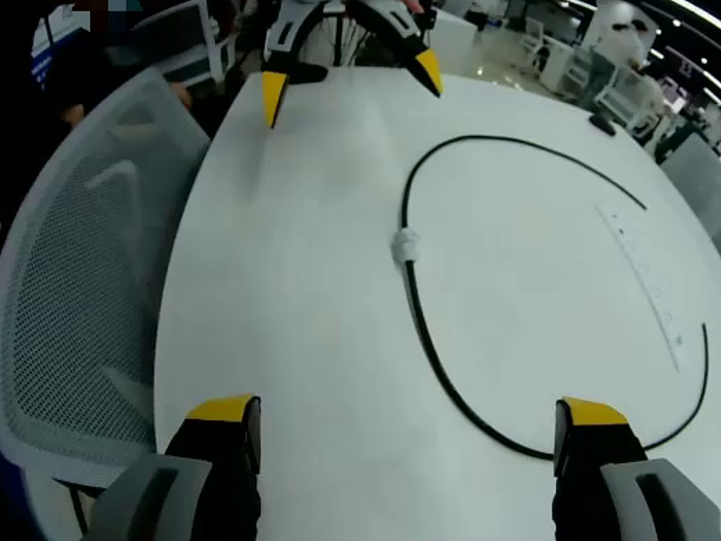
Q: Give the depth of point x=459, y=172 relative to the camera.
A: 35.0 cm
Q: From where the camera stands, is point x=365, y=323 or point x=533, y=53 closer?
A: Point x=365, y=323
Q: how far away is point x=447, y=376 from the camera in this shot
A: 21.1 cm
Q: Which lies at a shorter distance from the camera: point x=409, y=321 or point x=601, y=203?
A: Point x=409, y=321
